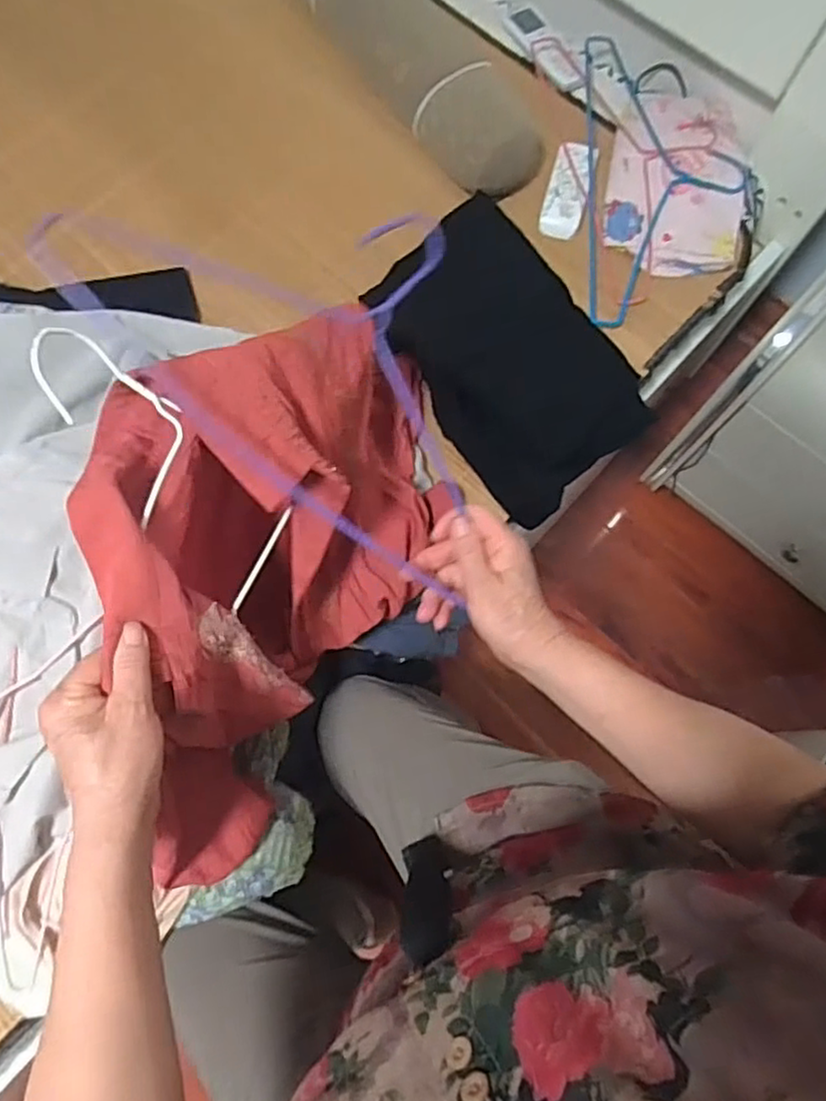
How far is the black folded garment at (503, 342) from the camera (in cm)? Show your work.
Opposite edges: (444, 216), (631, 442)
Real size ~ 35.2 cm
Size in the image = sqrt((631 - 444)**2 + (442 - 216)**2) = 293 px
Focal length ~ 660 px
Distance = focal length * real size / size in the image = 660 * 35.2 / 293 = 79.3 cm
